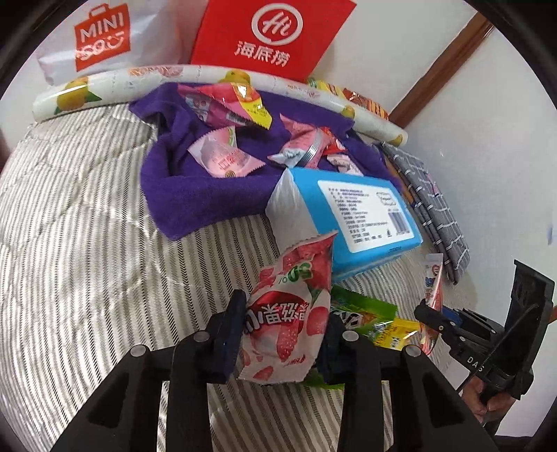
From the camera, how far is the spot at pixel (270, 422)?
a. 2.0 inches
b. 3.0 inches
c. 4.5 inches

c.

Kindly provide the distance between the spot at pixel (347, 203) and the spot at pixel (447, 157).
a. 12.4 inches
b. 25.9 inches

b.

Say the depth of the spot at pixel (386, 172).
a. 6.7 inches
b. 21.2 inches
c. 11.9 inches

c.

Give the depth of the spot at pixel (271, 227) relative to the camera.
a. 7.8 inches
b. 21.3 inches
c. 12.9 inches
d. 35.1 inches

a.

